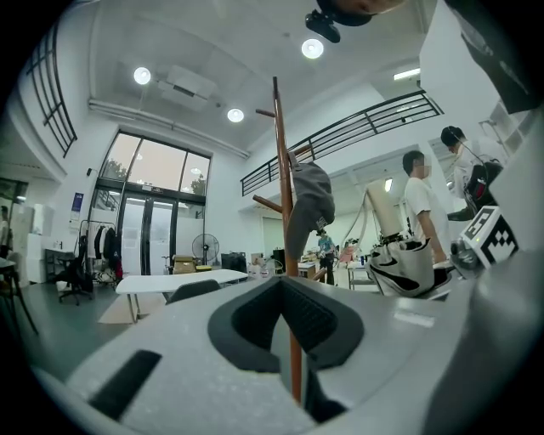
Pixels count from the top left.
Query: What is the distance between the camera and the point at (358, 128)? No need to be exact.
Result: 7 ft
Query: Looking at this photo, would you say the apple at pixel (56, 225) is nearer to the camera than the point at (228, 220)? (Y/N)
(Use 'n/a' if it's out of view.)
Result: n/a
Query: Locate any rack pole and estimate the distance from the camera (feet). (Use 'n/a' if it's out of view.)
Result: (282, 169), 1 ft
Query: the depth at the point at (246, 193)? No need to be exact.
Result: 14 ft
